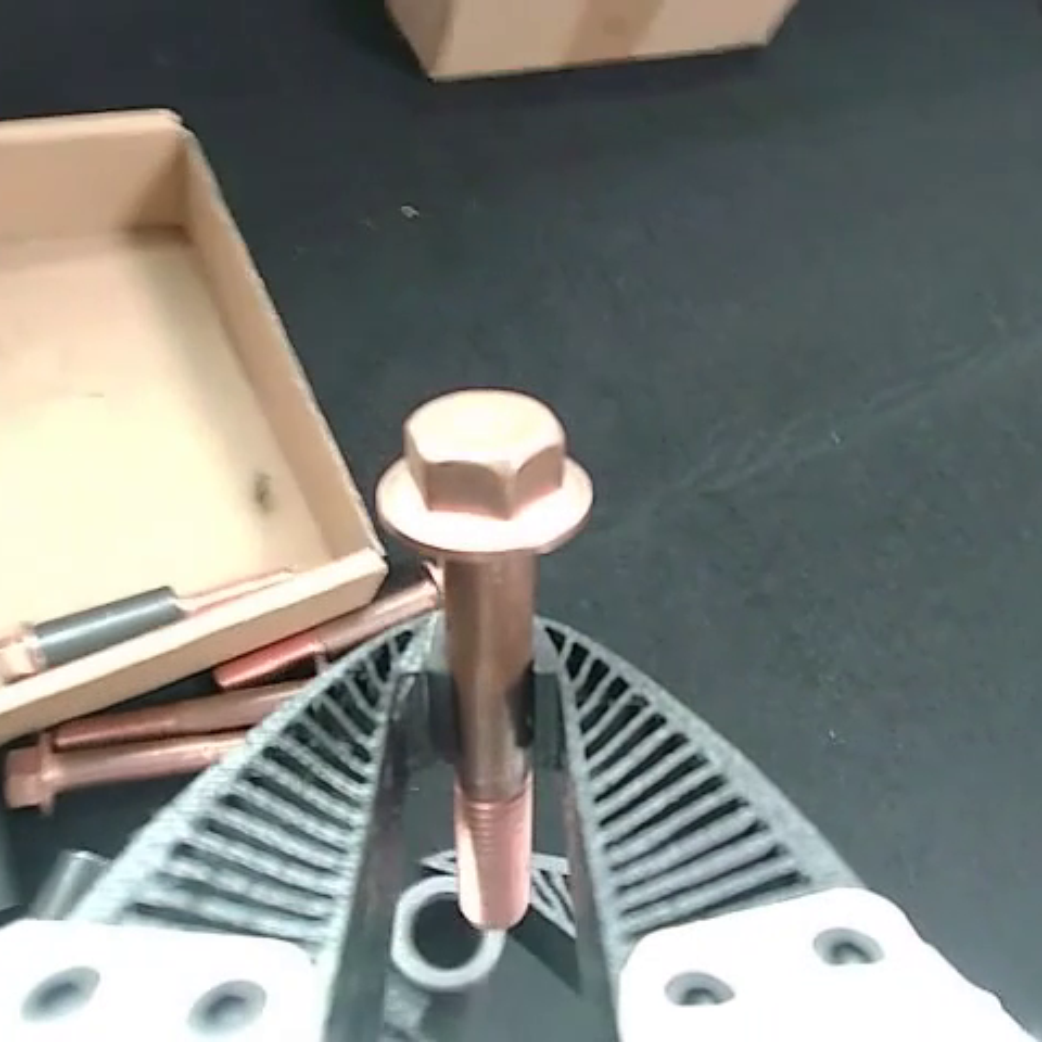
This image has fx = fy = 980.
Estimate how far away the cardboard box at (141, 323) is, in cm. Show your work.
True size ≈ 16.3 cm
Opposite edges: (141, 113), (141, 691)
Apparent size = 691 − 113 = 578 px
Depth = focal length × true size ÷ apparent size = 980 × 16.3 ÷ 578 = 27.6 cm
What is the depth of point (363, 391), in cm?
32.5
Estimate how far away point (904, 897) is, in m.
0.32
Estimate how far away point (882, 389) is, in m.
0.41
